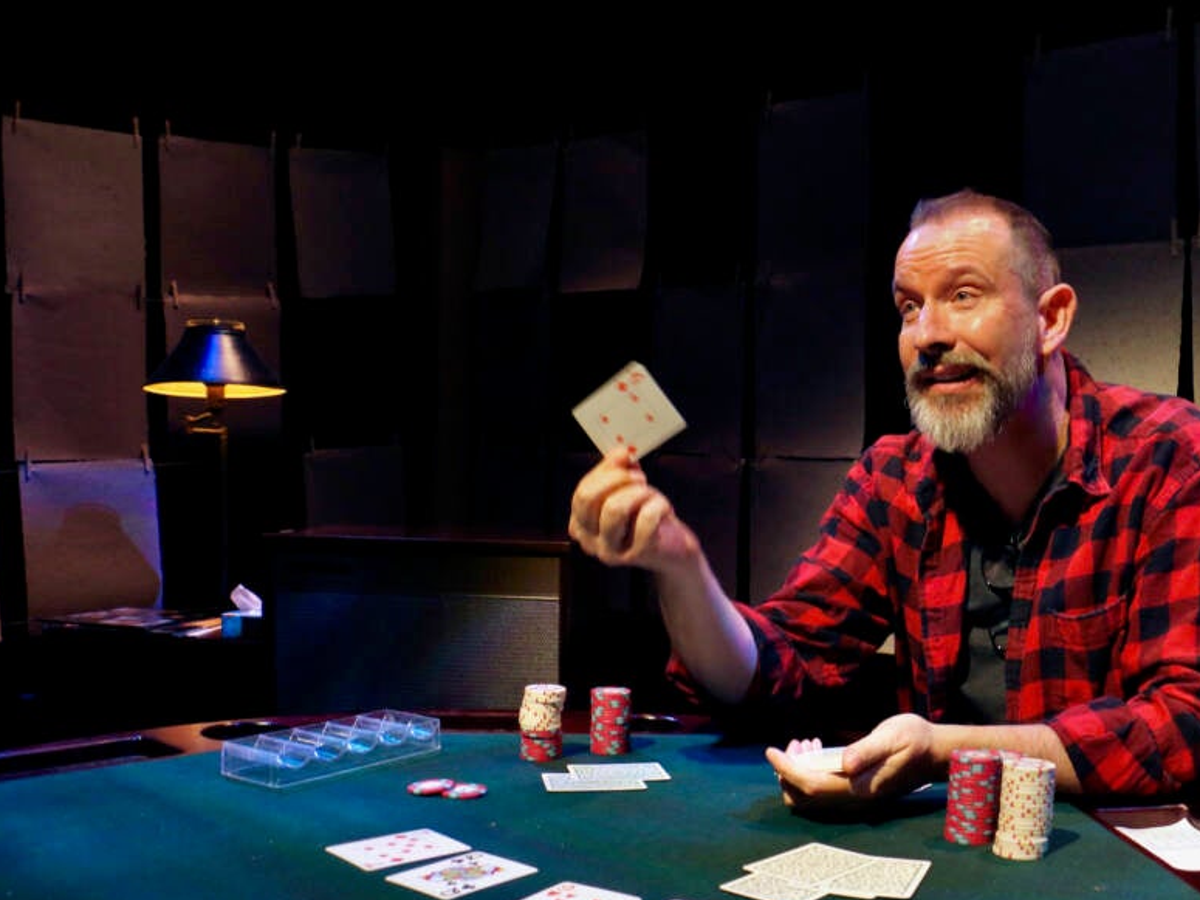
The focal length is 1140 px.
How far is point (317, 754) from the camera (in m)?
1.74
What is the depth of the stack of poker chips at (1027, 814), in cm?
134.8
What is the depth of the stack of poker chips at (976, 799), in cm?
139.5
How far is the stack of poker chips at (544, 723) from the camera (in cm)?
177.5
